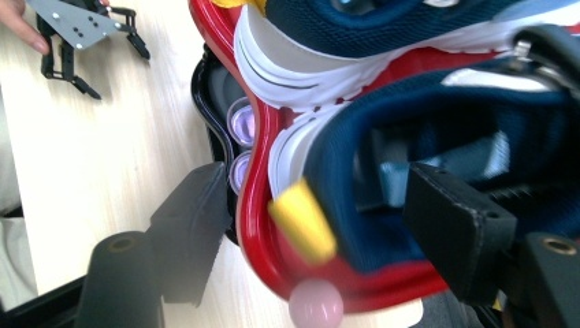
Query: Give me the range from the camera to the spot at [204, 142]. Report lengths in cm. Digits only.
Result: 49.0
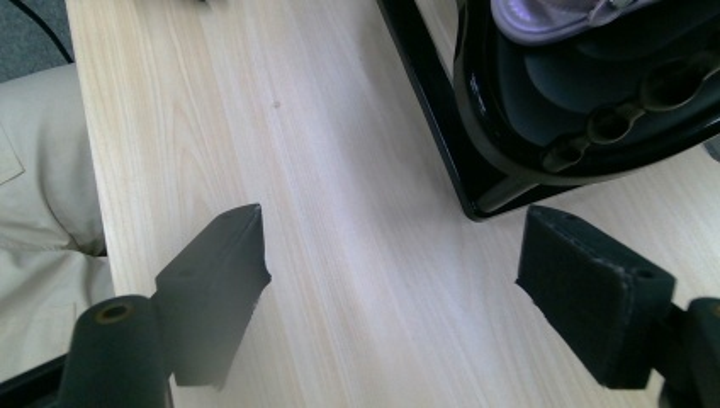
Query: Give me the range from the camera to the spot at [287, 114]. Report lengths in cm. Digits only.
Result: 30.5
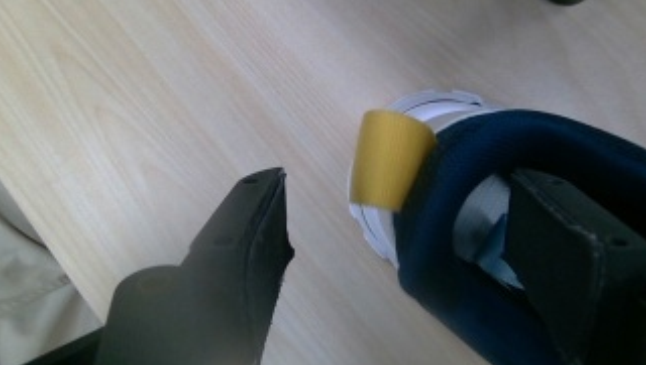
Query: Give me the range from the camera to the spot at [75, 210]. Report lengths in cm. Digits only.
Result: 24.3
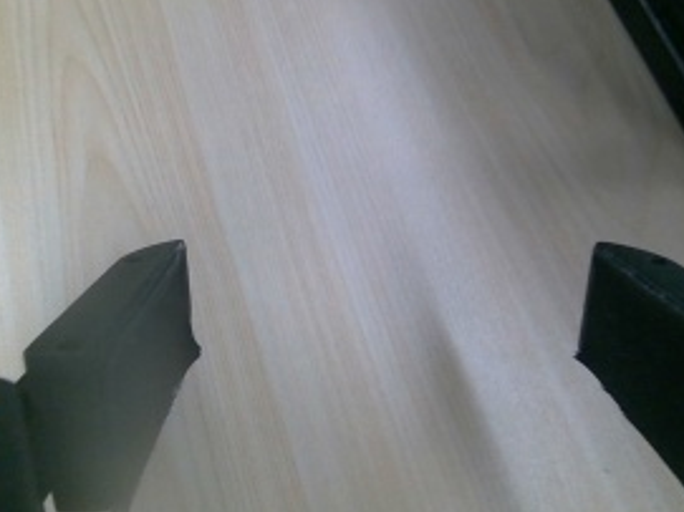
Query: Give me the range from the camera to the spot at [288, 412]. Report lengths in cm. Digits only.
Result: 16.9
